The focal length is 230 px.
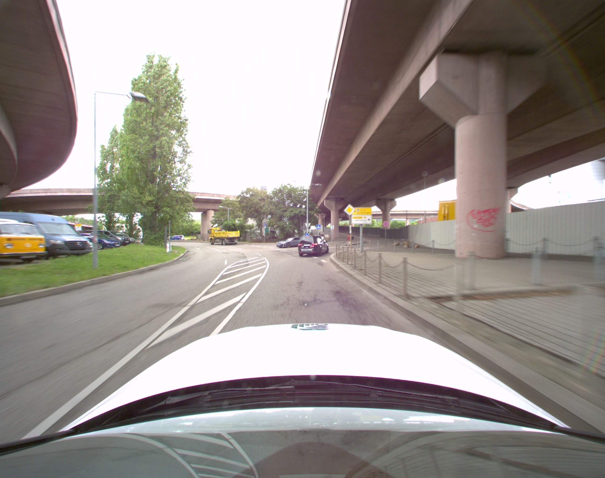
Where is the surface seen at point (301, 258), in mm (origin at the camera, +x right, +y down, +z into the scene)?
(-418, 1547, 17449)

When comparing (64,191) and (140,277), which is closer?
(140,277)

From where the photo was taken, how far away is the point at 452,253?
14199 millimetres

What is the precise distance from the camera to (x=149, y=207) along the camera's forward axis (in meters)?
30.1

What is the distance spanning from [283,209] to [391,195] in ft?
86.9

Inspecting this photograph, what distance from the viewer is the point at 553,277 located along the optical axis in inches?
240

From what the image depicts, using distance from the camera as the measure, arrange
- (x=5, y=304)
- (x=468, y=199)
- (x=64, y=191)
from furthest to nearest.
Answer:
(x=64, y=191) > (x=468, y=199) > (x=5, y=304)

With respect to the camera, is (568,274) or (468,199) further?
(468,199)

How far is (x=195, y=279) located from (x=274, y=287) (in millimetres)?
3935

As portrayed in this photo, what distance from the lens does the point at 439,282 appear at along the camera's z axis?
638 cm

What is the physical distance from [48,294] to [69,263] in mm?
4504

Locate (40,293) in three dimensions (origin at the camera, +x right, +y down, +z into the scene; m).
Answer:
(-7.91, 1.63, 6.73)

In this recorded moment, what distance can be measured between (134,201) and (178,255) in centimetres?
1608

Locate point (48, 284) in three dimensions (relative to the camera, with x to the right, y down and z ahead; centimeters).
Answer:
(-830, 150, 727)

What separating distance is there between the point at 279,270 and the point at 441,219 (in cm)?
1846

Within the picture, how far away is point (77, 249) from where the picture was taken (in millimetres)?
13003

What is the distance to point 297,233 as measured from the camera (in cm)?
5695

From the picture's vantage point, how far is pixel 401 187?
147ft

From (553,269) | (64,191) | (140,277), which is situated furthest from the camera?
(64,191)

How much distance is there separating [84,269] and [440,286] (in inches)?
542

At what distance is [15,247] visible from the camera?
999cm

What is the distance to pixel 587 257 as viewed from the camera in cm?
1021

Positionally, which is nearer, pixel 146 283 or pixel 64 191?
pixel 146 283
